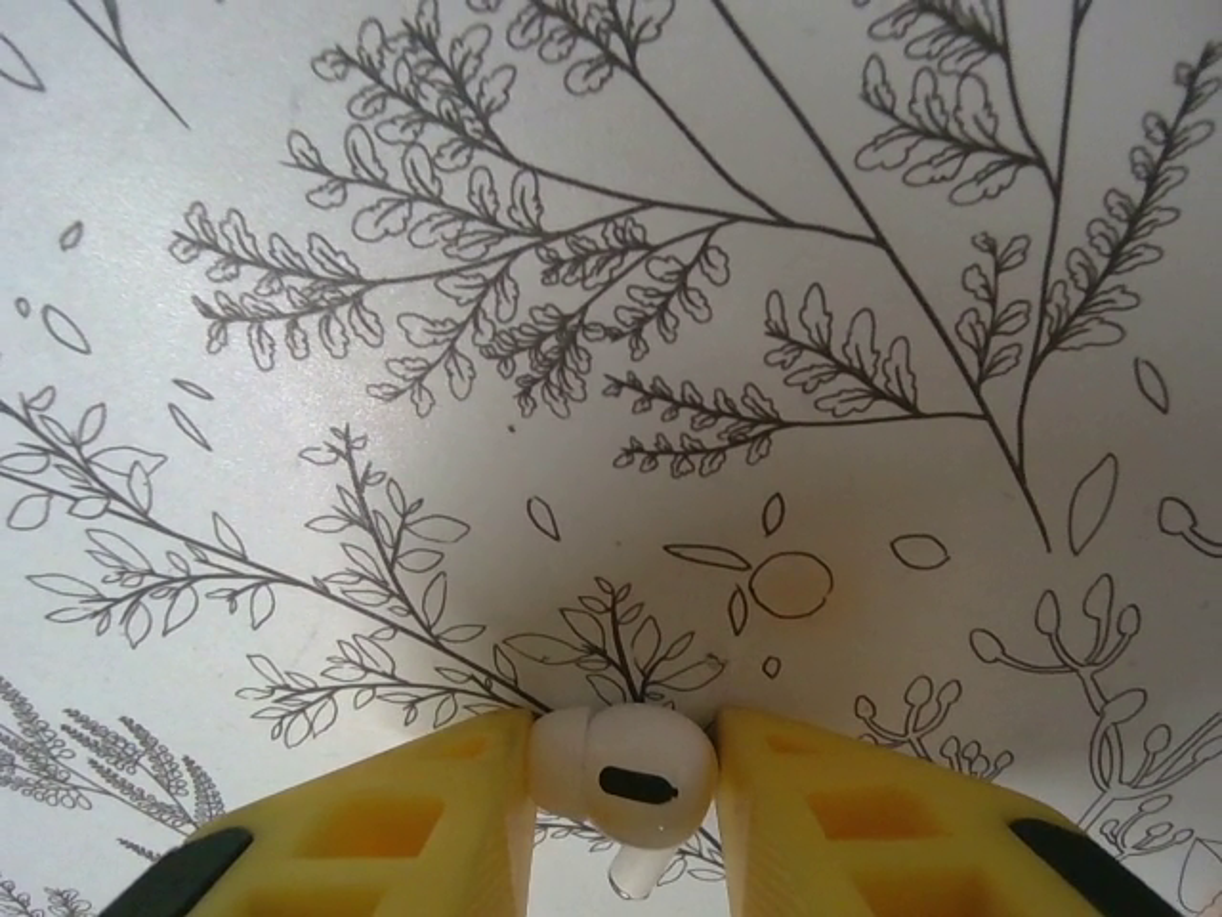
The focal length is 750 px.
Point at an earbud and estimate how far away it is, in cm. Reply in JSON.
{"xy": [623, 753], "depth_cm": 8.1}
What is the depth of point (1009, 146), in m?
0.06
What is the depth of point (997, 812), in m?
0.06
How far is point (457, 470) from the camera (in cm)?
7.7
